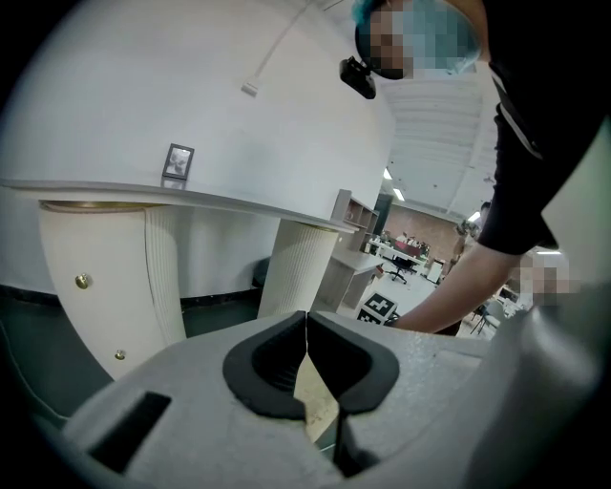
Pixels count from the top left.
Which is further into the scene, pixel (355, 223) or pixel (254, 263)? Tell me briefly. Pixel (355, 223), I'd say.
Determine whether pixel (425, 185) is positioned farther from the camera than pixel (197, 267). Yes.
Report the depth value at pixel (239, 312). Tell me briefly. Roughly 34.7 inches.
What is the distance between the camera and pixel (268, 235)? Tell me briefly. 38.3 inches.
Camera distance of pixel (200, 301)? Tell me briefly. Approximately 30.5 inches.
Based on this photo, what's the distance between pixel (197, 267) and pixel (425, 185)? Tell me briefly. Around 200.9 inches, point to point.
